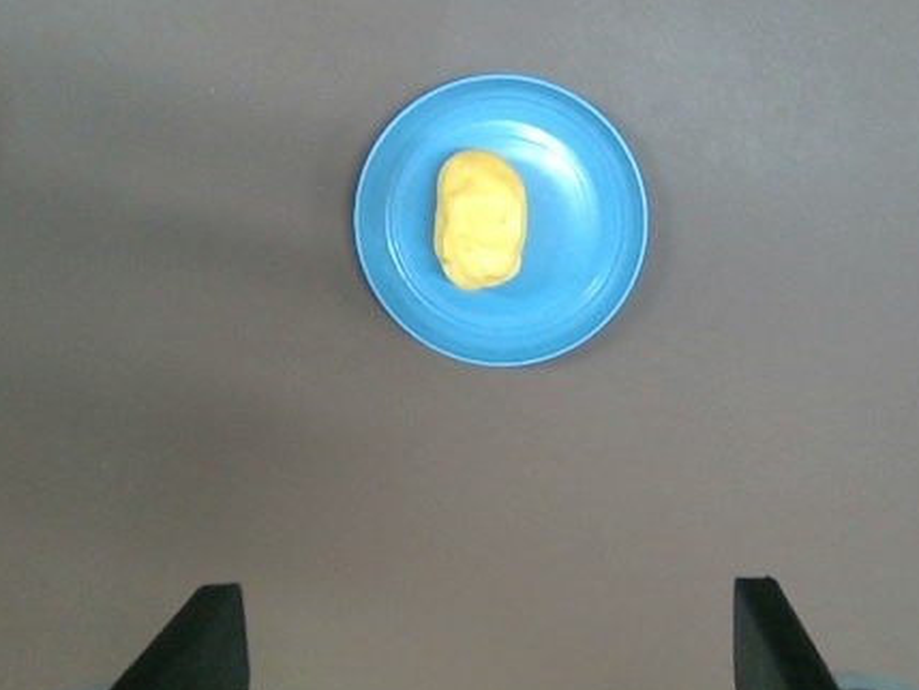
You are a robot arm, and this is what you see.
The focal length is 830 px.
left-right and up-down from the gripper's centerline to the potato (centimetres): left 2.6, up 6.2
the plate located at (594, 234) left-right relation to gripper: right
gripper approach offset of the plate (centimetres): 41.4
fingertips to the potato along approach axis (centimetres): 36.6
